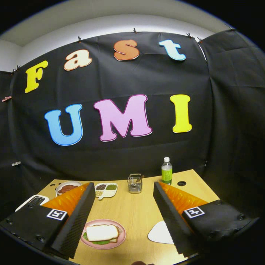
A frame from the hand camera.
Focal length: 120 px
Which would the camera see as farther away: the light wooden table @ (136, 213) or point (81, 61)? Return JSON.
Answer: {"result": "point (81, 61)"}
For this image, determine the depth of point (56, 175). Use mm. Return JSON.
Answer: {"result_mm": 845}
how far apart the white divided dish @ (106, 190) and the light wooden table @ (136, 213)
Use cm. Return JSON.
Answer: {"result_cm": 28.4}
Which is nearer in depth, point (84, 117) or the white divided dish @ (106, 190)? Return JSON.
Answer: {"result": "white divided dish @ (106, 190)"}
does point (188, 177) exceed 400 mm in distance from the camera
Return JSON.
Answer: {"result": true}
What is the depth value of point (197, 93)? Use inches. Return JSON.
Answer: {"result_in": 31.0}
